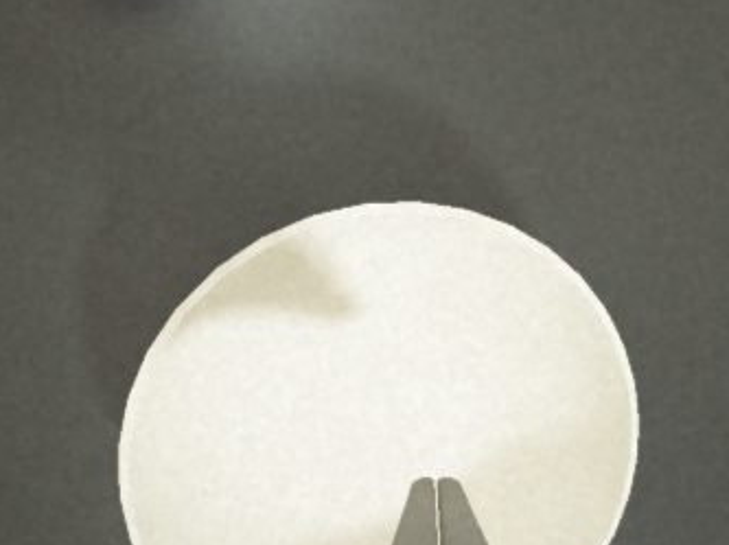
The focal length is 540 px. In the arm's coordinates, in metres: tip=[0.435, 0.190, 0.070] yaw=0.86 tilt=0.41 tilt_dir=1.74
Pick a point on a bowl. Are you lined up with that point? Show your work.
Bowl: pixel (360, 408)
Going straight down, the gripper lands at: (395, 434)
Offset right in the picture ≈ -0.015 m
Offset up in the picture ≈ 0.012 m
Picture right, in the arm's axes = (cos(yaw), sin(yaw)) = (cos(0.86), sin(0.86)) = (0.652, 0.758)
Picture up, in the arm's axes = (-sin(yaw), cos(yaw)) = (-0.758, 0.652)
Move = offset right * picture right + offset up * picture up = -0.015 * (0.652, 0.758) + 0.012 * (-0.758, 0.652) = (-0.019, -0.004) m
Goal = tip + move = (0.435, 0.190) + (-0.019, -0.004) = (0.416, 0.186) m
Distance to move = sqrt((-0.019)^2 + (-0.004)^2) = 0.019 m
Lined up (within 0.02 m)? 0.019 < 0.02, so yes
